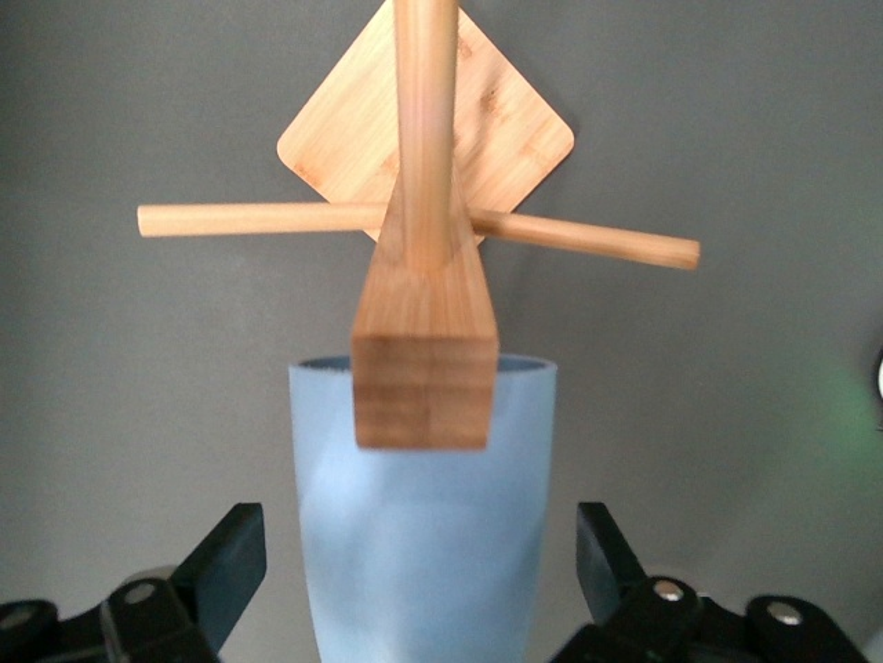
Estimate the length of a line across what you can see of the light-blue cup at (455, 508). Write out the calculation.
Real size ~ 6.5 cm
Edges: (300, 508), (545, 508)
Apparent size = 545 - 300 = 245 px
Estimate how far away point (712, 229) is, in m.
0.433
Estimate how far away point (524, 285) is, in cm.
45.2
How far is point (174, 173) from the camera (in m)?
0.406
